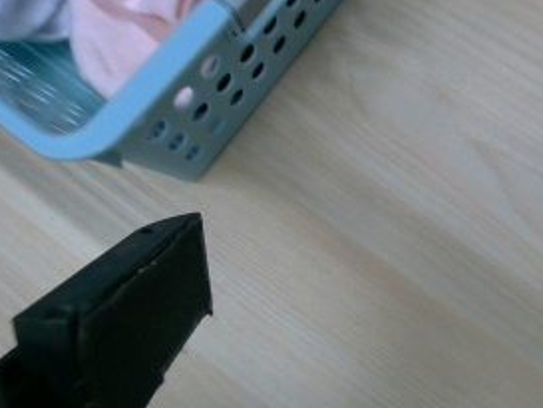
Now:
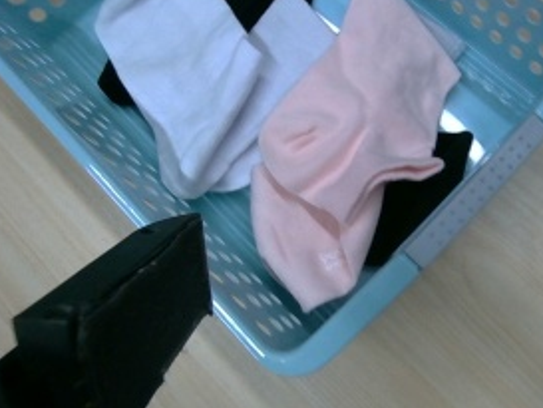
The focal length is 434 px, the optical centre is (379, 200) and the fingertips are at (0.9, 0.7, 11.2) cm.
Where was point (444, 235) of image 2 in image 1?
out of view
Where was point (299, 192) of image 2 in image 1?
out of view
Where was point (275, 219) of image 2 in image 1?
[96, 35]
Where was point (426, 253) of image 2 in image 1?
out of view
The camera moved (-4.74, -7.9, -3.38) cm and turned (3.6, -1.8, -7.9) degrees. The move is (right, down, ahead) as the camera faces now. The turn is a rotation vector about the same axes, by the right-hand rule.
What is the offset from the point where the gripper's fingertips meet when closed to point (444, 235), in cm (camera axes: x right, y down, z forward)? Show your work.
Match in image 1: out of view, so can't triangulate
Estimated depth ≈ 16.7 cm
Right of the camera = (x − centre x) × depth / focal length = (444 − 379) × 16.7 / 434 = 2.5 cm
Down from the camera = (y − centre y) × depth / focal length = (235 − 200) × 16.7 / 434 = 1.3 cm
From the fingertips = (right, down, depth) − fingertips = (2.5, 1.3, 16.7) − (0.9, 0.7, 11.2) = (1.6, 0.6, 5.5) cm
If I closed now, would that point be between the fingertips? no
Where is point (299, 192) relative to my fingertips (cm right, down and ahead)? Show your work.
Match in image 1: out of view, so can't triangulate
Estimated depth ≈ 21.9 cm
Right of the camera = (x − centre x) × depth / focal length = (299 − 379) × 21.9 / 434 = -4.0 cm
Down from the camera = (y − centre y) × depth / focal length = (192 − 200) × 21.9 / 434 = -0.4 cm
From the fingertips = (right, down, depth) − fingertips = (-4.0, -0.4, 21.9) − (0.9, 0.7, 11.2) = (-4.9, -1.1, 10.7) cm
If I closed now, would that point be between the fingertips? no
